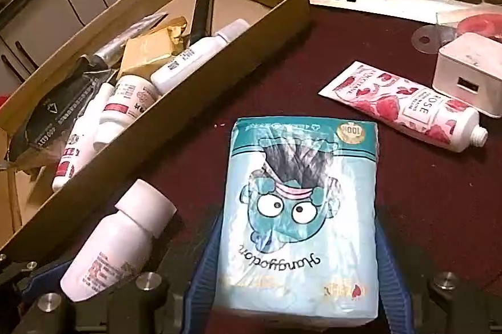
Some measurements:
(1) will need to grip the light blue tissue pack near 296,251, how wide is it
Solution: Approximately 0.05 m.
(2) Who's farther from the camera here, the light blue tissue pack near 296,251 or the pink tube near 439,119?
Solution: The pink tube.
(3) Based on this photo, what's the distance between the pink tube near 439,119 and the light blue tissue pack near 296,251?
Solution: Approximately 0.11 m.
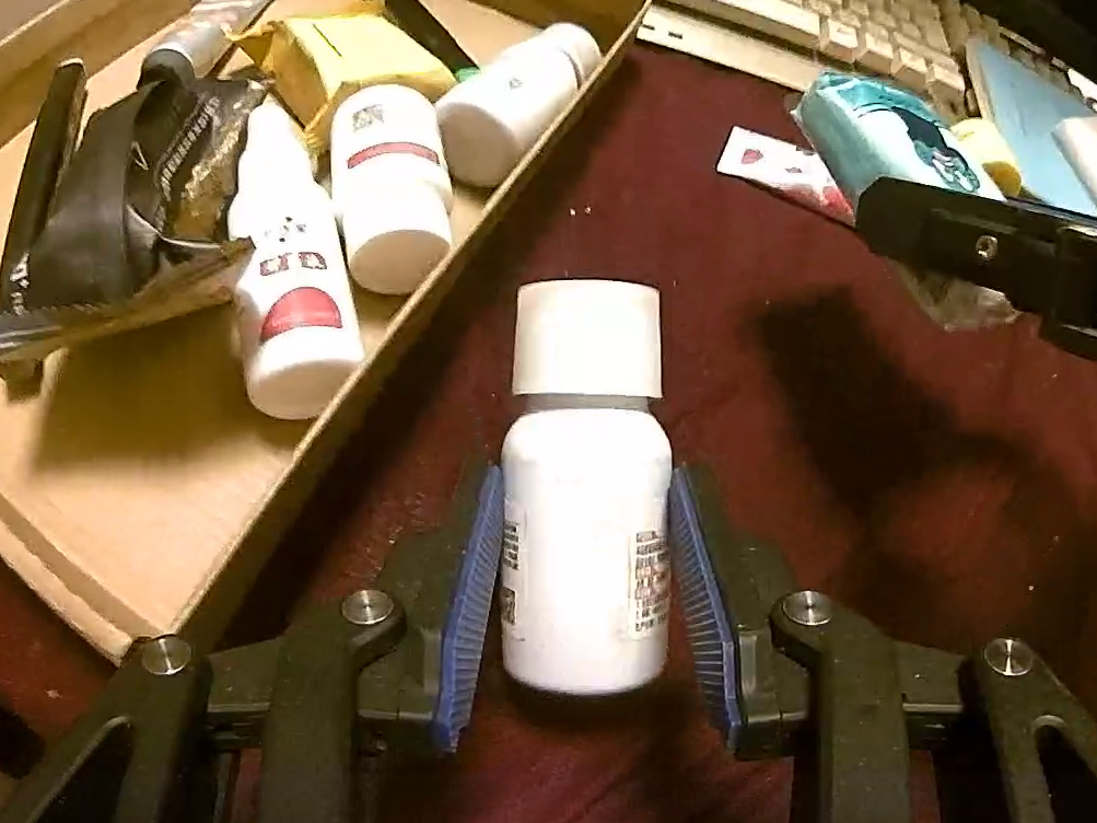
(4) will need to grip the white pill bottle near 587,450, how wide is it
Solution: Approximately 0.03 m.
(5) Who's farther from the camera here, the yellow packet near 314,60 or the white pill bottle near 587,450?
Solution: The yellow packet.
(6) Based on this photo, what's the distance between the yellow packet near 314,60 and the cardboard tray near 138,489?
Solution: Approximately 0.14 m.
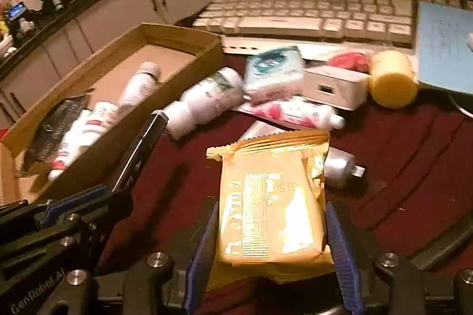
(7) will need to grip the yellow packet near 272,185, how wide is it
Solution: Approximately 0.04 m.
